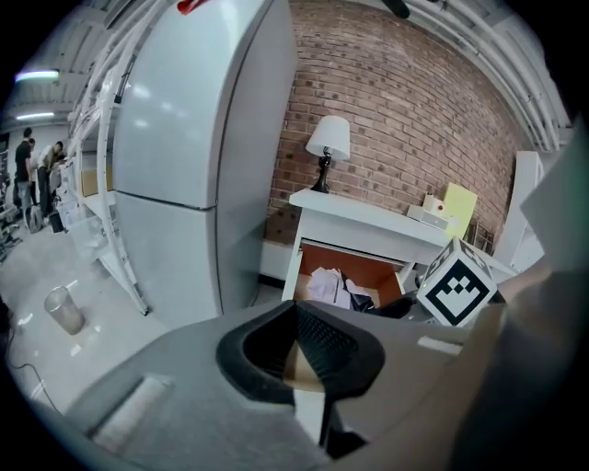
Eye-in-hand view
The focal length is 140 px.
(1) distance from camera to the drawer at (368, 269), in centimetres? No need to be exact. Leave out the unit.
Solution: 35
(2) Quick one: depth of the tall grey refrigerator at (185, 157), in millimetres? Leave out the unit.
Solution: 218
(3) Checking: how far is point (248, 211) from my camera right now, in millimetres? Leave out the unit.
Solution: 527
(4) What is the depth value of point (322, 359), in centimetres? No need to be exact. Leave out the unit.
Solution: 7
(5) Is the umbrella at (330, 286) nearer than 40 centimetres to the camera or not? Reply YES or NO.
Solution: YES.
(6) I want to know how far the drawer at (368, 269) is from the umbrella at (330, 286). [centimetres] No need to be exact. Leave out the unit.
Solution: 19
